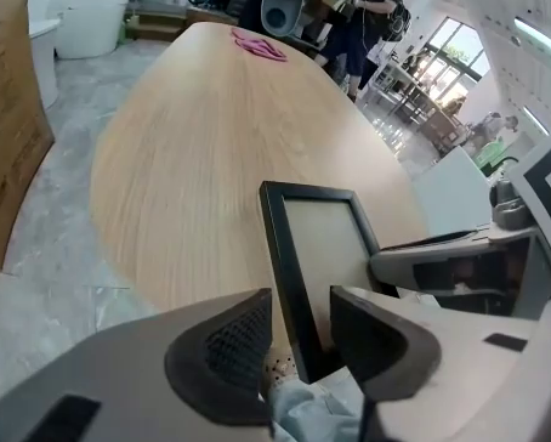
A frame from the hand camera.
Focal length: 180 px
1. Work out how far the surface at (391, 282) is from the camera's viewpoint. Answer in mm.
about 129mm
2. Work out how far the surface at (237, 169) is from the camera's viewpoint. Answer in mm.
about 165mm
3. Work out how far the surface at (414, 125) is from the camera's viewpoint. Answer in mm.
about 2970mm
4. Work out how far the surface at (420, 262) is from the camera's viewpoint. Answer in mm.
about 105mm
5. Work out how far the surface at (295, 239) is from the camera's viewpoint. Answer in mm.
about 147mm
6. Work out how far the surface at (210, 75) is from the camera's viewpoint. Answer in mm.
about 233mm
7. Measure the straight-line distance from the surface at (295, 239) to the surface at (210, 75). Answer in mm.
about 284mm
8. What is the depth value of the surface at (449, 193), in mm?
about 616mm
